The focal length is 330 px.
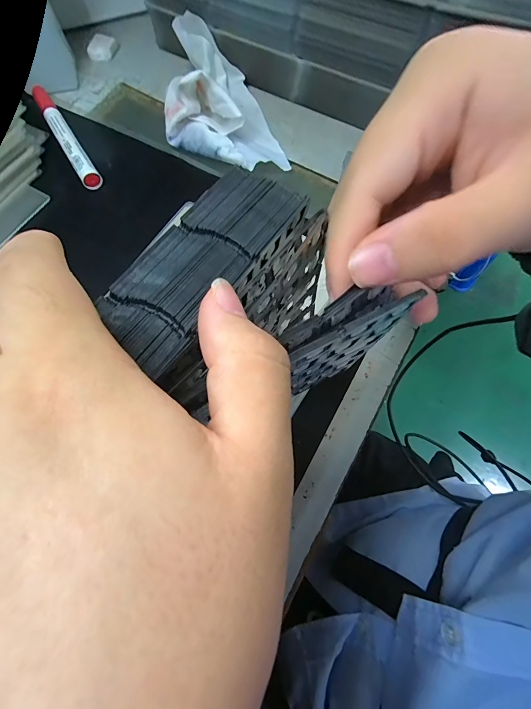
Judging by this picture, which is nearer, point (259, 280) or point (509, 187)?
point (509, 187)

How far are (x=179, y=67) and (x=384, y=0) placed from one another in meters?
0.23

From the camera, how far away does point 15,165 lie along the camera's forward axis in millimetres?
291

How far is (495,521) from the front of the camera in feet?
0.93

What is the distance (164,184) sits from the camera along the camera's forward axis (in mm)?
304

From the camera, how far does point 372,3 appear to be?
0.24 metres

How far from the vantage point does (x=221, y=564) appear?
6.2 centimetres

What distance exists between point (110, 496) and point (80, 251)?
0.28 metres

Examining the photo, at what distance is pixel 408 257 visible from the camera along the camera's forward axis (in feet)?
0.33

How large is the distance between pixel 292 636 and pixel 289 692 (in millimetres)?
51

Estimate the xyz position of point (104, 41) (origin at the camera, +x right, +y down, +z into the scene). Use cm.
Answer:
(-17.6, -34.2, 35.9)

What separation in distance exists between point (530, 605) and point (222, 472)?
0.721 feet

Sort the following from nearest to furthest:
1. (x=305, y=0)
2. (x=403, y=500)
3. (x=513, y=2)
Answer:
1. (x=513, y=2)
2. (x=305, y=0)
3. (x=403, y=500)

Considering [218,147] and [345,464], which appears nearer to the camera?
[345,464]

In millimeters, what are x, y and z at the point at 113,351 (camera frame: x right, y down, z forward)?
(-37, -1, 79)

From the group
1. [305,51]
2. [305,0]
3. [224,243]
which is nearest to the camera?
[224,243]

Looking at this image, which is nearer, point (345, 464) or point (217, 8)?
point (345, 464)

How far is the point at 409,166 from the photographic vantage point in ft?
0.34

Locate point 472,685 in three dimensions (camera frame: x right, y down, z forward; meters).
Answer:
(0.122, 0.194, 0.193)

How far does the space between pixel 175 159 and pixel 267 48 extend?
12.9 cm

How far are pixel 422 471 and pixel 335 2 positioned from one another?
18.60 inches

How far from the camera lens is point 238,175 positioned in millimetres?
124

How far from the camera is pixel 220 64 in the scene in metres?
0.34
